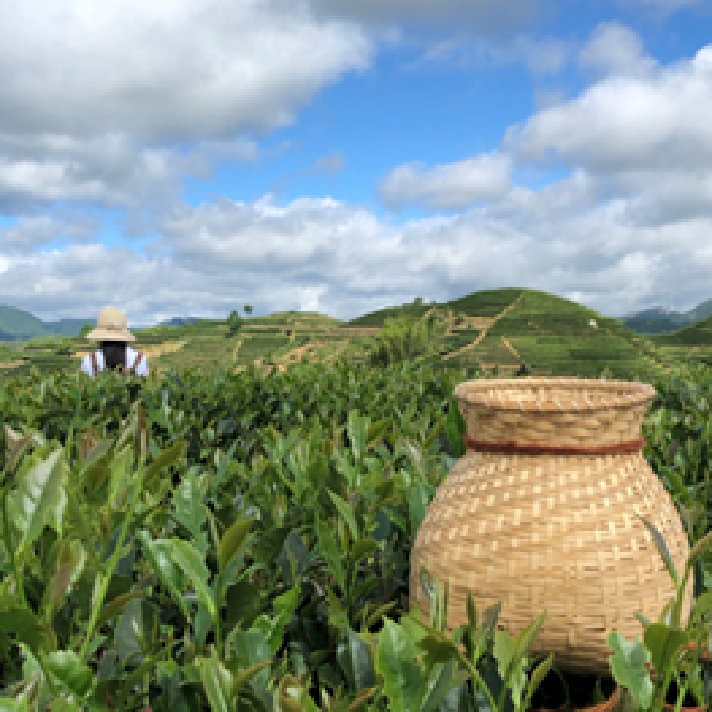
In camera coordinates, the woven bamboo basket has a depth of 85 centimeters.
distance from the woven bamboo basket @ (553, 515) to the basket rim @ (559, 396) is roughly 13 centimeters
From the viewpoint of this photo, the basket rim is 91 centimeters away.
